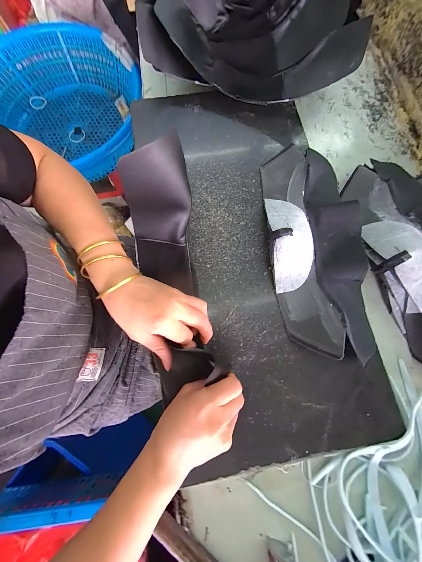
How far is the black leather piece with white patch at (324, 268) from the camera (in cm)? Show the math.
Edges: (309, 148), (336, 359)
True size: about 31.0 cm
Size in the image = sqrt((336 - 309)^2 + (359 - 148)^2) = 213 px
Focal length: about 200 px
Distance = focal length * true size / size in the image = 200 * 31.0 / 213 = 29.1 cm
